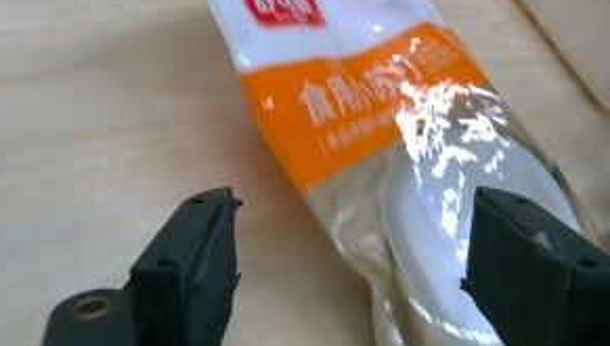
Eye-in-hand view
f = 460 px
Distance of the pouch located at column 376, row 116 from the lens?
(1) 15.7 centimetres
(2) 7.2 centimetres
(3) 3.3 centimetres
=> (1)
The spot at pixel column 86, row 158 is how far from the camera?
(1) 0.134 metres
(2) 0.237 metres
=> (1)
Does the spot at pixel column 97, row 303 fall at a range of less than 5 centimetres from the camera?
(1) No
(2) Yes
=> (1)
